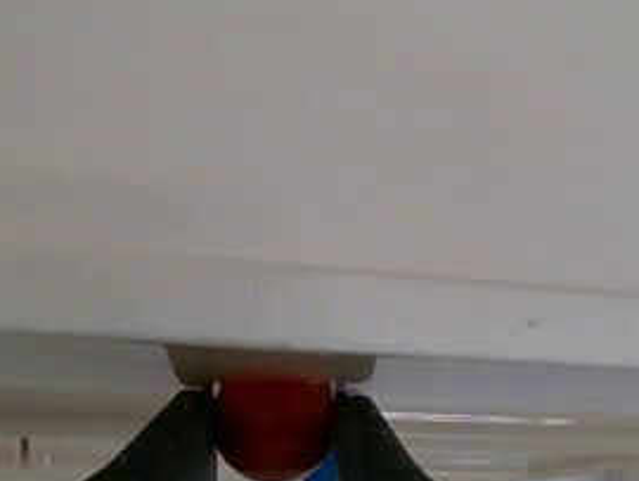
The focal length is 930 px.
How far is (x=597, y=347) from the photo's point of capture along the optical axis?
0.115 m

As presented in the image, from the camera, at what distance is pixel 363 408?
0.130m

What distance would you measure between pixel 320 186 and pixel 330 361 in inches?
0.85

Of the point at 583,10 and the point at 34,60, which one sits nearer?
the point at 34,60

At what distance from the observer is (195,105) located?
110mm

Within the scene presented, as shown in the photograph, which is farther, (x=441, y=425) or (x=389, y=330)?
(x=441, y=425)

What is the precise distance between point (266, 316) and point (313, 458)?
0.140 ft

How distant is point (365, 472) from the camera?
0.103 metres

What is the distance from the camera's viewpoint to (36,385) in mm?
136

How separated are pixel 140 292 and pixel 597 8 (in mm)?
77

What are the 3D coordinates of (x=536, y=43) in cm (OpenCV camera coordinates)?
(2.9, -2.6, 12.8)

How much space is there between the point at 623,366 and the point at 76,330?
0.066 m

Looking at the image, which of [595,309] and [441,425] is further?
[441,425]

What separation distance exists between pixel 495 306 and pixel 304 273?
0.024 meters

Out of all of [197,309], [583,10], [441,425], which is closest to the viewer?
[197,309]

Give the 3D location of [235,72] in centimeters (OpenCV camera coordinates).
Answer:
(-1.0, -2.0, 11.3)

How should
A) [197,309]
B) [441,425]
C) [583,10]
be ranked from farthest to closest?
[441,425]
[583,10]
[197,309]

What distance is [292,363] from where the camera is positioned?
0.121 m

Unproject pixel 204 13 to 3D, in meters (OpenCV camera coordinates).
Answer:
(-0.014, -0.027, 0.115)

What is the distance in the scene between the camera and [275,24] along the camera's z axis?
0.117 metres

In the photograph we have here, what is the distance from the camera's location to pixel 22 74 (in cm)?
10.5

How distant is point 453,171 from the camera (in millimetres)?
118

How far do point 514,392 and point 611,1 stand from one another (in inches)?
2.34
